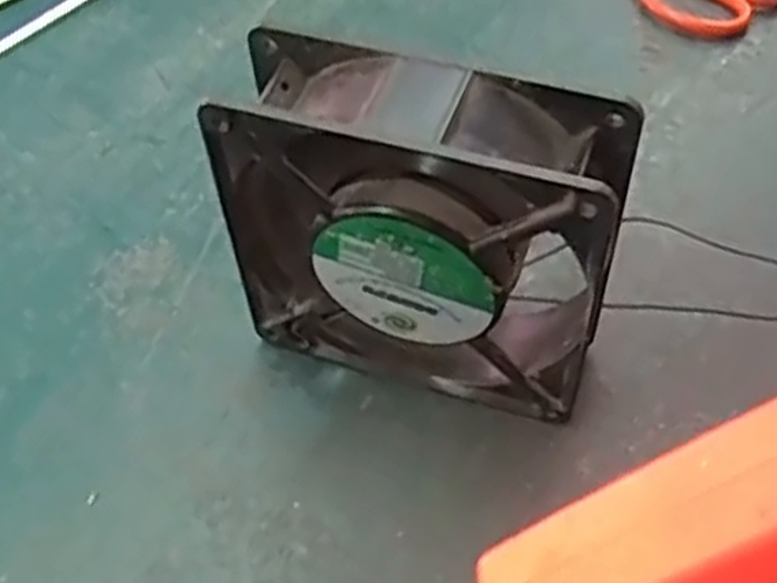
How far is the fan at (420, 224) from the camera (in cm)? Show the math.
Edge pixels: (198, 120), (623, 216)
Real span: about 14.1 cm
Span in the image = sqrt((623 - 198)^2 + (216 - 120)^2) = 436 px
Focal length: about 970 px
Depth = focal length * real span / span in the image = 970 * 14.1 / 436 = 31.4 cm
